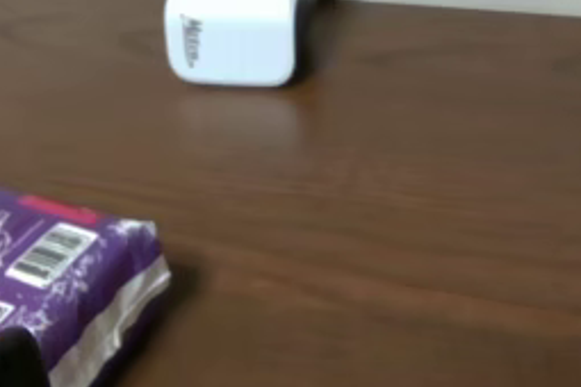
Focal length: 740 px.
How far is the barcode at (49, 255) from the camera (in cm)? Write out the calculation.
Real size ≈ 2.7 cm
Opposite edges: (24, 281), (77, 228)
Apparent size = √((77 - 24)² + (281 - 228)²) = 75 px
Depth = focal length · real size / apparent size = 740 · 2.7 / 75 = 26.6 cm
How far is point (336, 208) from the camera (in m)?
0.390
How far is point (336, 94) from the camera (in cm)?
49.3
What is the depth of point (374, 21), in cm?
59.1
